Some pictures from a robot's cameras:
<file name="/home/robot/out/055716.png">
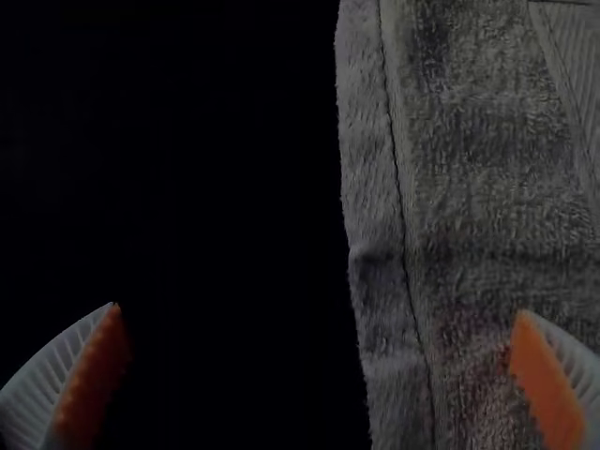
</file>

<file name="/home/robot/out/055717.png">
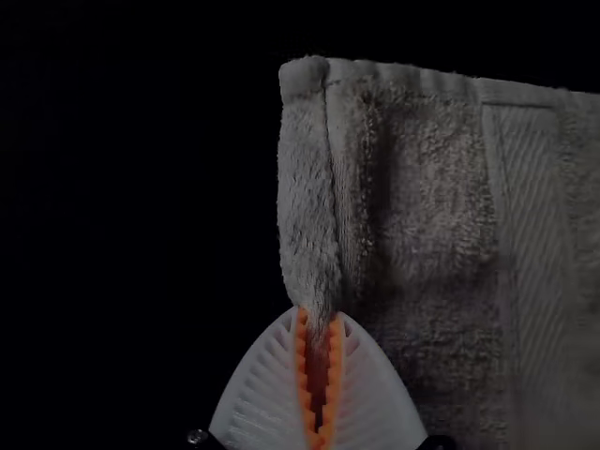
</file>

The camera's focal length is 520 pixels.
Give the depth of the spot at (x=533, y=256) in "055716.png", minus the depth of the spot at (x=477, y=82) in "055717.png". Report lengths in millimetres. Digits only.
-26
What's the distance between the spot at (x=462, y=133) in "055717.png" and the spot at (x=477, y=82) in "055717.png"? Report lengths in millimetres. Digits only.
20
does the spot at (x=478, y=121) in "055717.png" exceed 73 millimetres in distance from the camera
Yes
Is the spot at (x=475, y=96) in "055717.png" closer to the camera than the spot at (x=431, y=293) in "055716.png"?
No
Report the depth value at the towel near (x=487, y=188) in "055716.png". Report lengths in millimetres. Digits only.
131
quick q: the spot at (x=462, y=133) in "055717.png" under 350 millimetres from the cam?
Yes
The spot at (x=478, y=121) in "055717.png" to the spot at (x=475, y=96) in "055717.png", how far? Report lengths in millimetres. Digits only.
9
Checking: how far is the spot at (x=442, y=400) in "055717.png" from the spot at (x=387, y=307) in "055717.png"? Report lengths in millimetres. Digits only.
31
